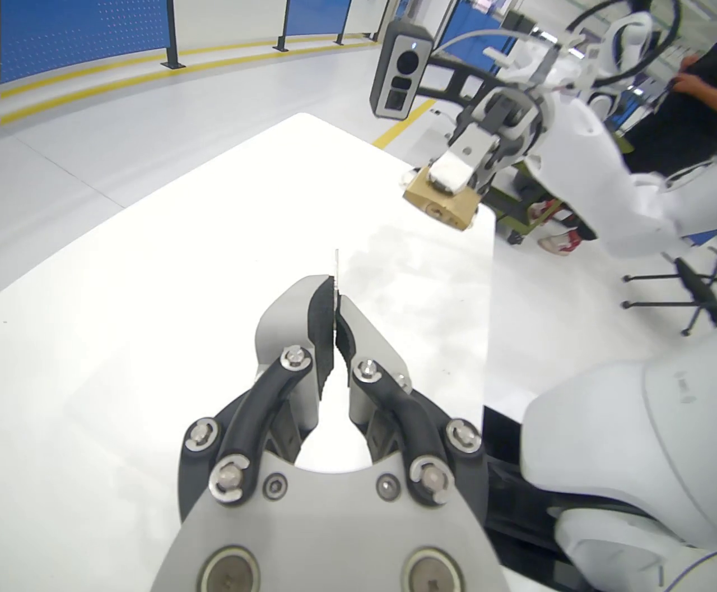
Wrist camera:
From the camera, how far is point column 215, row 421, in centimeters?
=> Roughly 7.6 centimeters.
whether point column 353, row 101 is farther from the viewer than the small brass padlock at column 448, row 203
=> Yep
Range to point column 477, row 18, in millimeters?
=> 4090 millimeters or so.
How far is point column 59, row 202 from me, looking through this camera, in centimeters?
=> 102.5 centimeters, roughly.
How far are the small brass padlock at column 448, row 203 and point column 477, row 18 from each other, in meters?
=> Looks like 6.501 meters.
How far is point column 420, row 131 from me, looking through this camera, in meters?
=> 2.553 meters.
